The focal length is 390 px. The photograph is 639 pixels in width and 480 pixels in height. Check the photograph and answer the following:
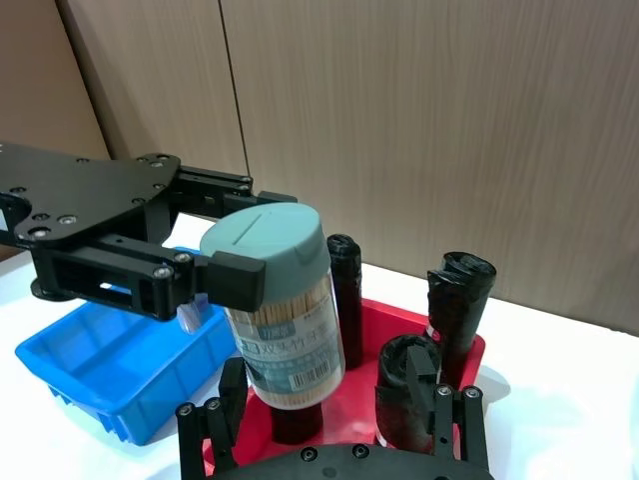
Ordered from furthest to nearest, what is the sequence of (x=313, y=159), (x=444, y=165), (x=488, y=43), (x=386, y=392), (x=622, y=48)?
(x=313, y=159), (x=444, y=165), (x=488, y=43), (x=622, y=48), (x=386, y=392)

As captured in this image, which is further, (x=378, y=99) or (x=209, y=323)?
(x=378, y=99)

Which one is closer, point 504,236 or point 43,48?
point 504,236

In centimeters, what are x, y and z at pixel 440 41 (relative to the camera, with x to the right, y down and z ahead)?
(13.8, -22.3, 43.7)

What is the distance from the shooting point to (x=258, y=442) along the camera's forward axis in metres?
0.37

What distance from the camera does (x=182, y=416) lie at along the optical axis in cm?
13.2

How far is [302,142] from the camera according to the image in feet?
1.99

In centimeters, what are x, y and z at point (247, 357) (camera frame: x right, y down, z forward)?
(-3.0, 5.0, 16.8)

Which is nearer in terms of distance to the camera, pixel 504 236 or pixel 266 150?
pixel 504 236

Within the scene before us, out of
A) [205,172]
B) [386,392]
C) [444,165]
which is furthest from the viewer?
[444,165]

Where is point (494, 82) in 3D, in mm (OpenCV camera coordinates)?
(194, -173, 427)

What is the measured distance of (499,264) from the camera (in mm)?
525

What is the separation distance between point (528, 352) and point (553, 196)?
185 mm

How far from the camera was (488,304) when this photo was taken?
544mm

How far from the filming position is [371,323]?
45.0 centimetres

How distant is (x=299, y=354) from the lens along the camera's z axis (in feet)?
0.53

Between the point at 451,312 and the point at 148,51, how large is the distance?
668 millimetres

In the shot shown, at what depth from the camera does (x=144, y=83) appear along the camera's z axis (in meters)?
0.73

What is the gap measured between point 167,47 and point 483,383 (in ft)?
2.26

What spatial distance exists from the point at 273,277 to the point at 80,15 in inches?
33.43

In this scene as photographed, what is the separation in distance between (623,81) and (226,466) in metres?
0.46

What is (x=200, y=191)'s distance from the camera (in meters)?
0.19

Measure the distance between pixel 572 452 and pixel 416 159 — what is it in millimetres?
357
